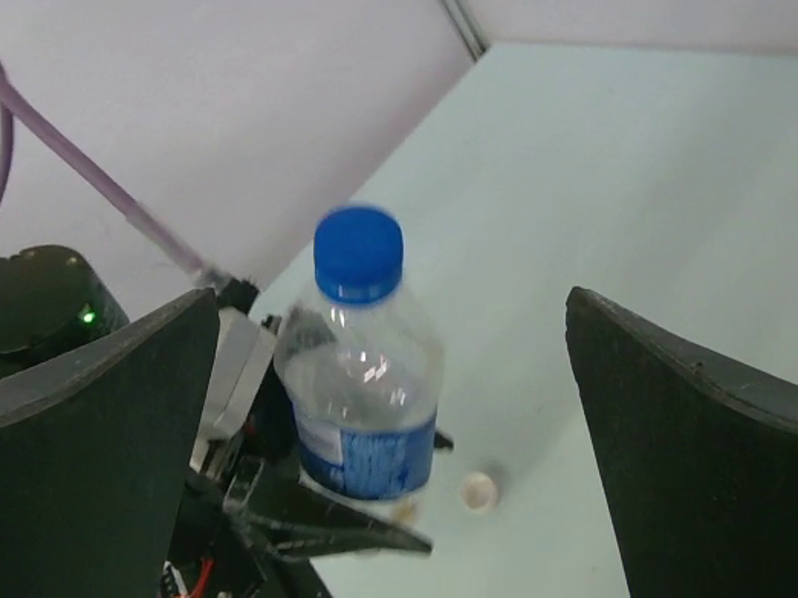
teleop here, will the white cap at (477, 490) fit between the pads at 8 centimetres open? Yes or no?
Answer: yes
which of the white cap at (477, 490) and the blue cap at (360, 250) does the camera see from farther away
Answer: the white cap
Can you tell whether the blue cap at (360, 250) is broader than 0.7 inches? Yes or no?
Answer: yes
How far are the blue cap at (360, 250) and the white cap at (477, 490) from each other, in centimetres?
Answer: approx. 37.2 centimetres
